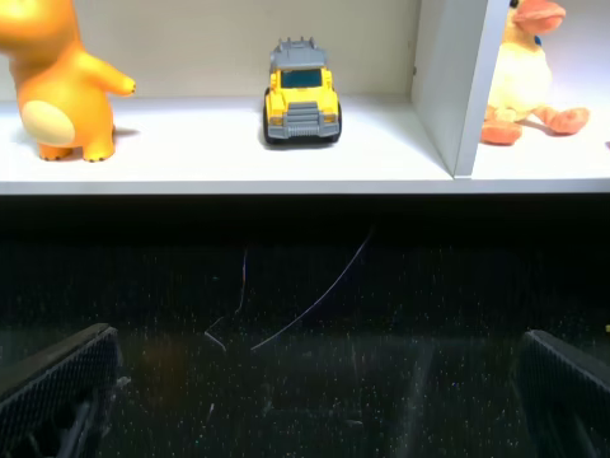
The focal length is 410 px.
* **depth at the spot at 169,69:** 44 centimeters.
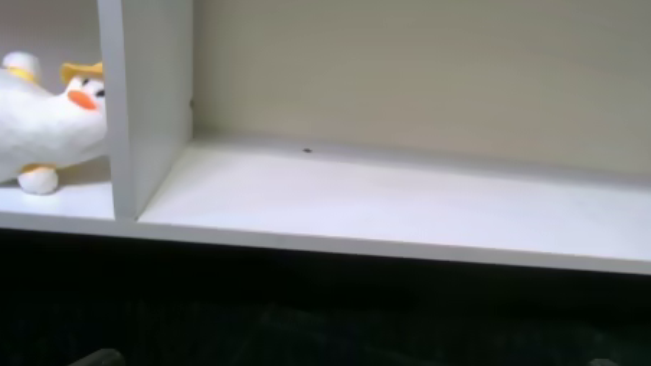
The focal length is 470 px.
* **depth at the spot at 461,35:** 46 centimeters.
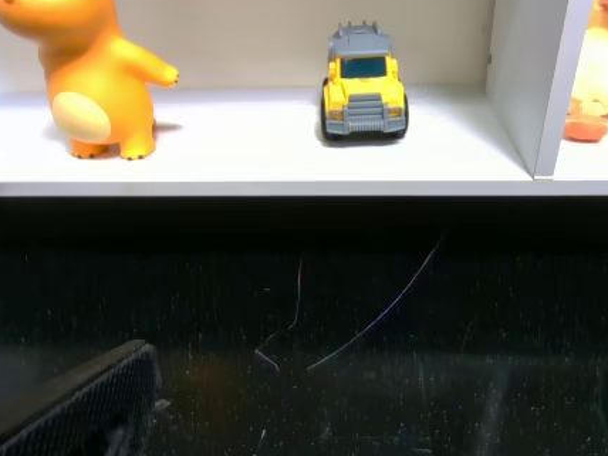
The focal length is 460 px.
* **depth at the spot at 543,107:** 26 centimeters.
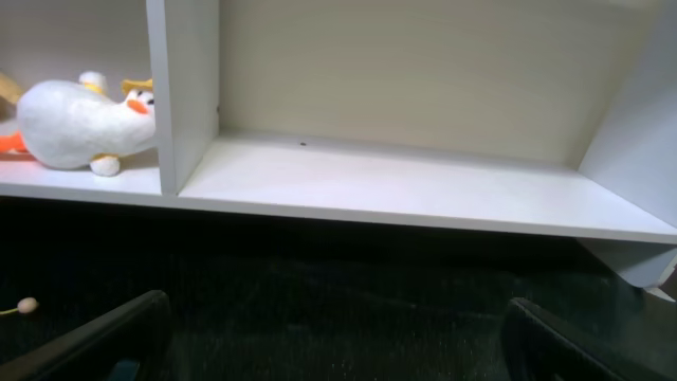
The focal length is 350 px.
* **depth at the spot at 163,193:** 30 centimeters.
